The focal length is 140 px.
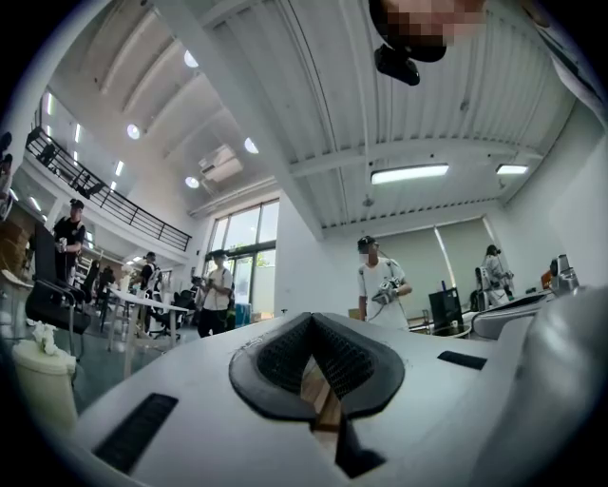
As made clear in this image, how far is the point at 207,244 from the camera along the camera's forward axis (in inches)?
205.07

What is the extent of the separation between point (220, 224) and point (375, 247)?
20.421 feet

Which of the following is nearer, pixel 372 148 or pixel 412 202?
pixel 372 148

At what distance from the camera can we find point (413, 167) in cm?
148.7

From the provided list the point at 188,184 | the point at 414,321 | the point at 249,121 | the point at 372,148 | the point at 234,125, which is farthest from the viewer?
the point at 188,184

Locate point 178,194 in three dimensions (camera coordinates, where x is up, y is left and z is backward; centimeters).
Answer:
(210.2, 557.4, -478.8)

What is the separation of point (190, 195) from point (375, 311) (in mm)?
7875

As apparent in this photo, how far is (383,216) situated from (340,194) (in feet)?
4.443

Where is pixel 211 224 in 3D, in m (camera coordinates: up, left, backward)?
(0.833, 4.153, -5.513)

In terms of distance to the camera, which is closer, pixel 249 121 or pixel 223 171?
pixel 249 121

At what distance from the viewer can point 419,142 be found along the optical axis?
1.380m

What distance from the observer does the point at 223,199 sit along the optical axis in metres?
5.058

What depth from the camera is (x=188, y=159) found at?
165.48 inches

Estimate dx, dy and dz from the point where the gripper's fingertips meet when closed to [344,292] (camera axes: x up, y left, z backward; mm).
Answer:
(-970, -753, -2747)

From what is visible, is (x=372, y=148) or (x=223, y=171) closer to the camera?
(x=372, y=148)

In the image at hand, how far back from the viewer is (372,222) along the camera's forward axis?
3187mm

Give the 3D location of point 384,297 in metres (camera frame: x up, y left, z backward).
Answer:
(-0.453, -0.641, -1.085)

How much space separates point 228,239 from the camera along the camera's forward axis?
5.081 m

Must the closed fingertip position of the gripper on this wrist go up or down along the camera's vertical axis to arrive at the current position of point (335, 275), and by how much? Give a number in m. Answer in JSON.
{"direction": "down", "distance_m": 0.643}

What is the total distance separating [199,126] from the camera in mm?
3309

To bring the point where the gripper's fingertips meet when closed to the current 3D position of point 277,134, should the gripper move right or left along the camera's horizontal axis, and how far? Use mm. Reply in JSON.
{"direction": "left", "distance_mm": 359}

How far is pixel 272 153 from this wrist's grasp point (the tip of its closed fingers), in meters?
1.728

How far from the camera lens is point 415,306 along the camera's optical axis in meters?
2.475

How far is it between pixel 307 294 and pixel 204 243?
4750 mm

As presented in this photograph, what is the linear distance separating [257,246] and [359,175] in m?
3.418

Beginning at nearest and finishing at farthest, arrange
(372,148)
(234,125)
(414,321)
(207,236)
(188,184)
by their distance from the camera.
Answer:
(372,148) → (414,321) → (234,125) → (188,184) → (207,236)

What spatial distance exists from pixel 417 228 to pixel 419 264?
0.845 metres
